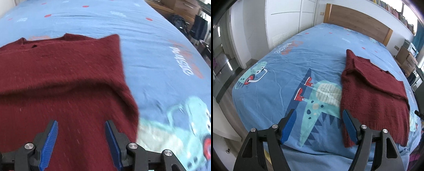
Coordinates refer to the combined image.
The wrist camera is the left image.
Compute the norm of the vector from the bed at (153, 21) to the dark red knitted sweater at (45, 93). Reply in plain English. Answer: Roughly 663 millimetres in a straight line.
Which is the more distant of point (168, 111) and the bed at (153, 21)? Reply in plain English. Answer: The bed at (153, 21) sits farther back.
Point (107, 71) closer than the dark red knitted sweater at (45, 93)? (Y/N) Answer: N
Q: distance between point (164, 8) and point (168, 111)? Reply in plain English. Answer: Close to 1553 millimetres.
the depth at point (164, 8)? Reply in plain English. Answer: Somewhere near 1200 millimetres.
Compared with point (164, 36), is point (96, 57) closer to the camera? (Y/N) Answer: Y
